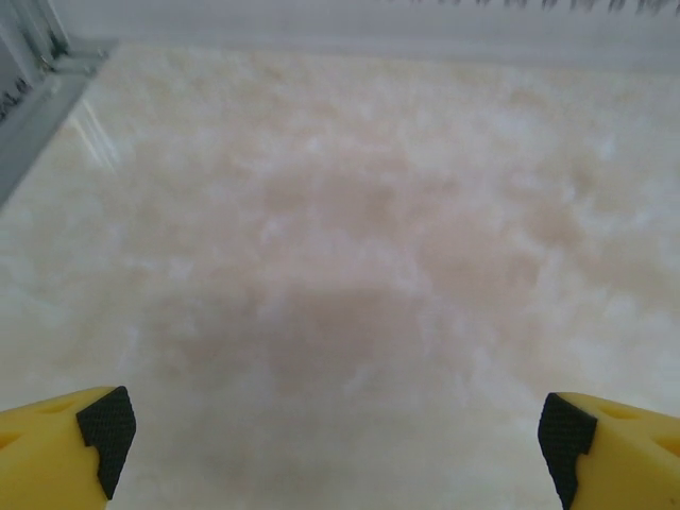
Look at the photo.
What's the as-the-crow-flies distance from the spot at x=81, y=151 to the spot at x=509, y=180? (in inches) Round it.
12 inches
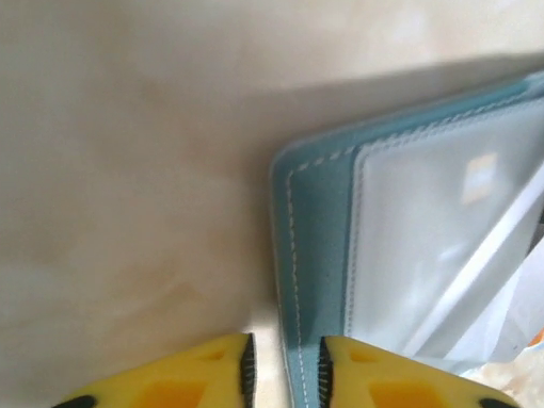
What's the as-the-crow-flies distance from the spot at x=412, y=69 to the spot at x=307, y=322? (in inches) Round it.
2 inches
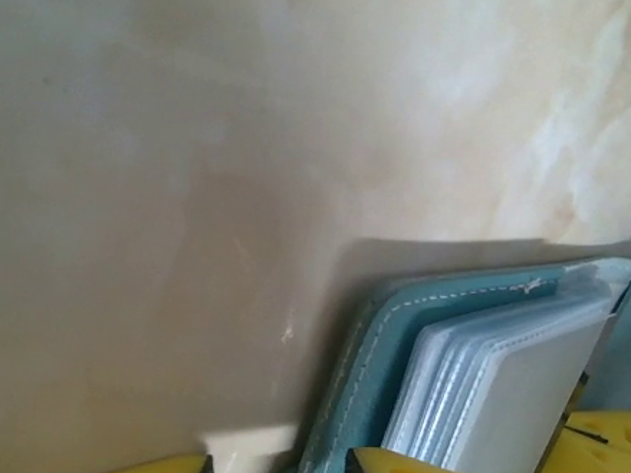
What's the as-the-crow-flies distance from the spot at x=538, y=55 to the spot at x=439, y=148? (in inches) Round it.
1 inch
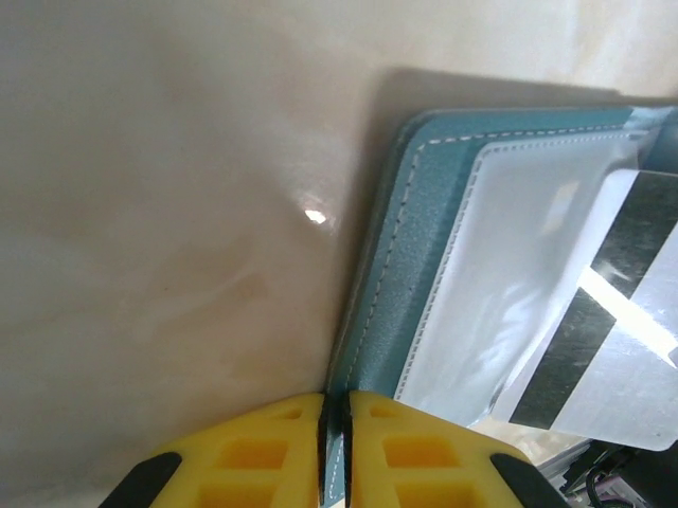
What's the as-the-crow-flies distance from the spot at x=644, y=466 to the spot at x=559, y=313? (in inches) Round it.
15 inches
